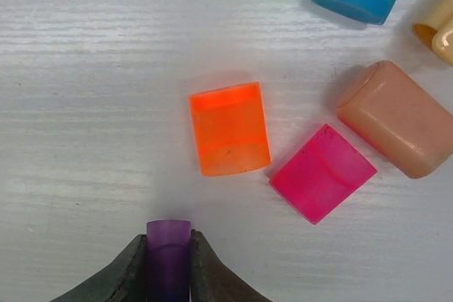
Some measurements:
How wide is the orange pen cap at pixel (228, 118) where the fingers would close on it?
~2.5cm

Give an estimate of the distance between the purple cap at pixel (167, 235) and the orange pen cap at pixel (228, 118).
~4.8cm

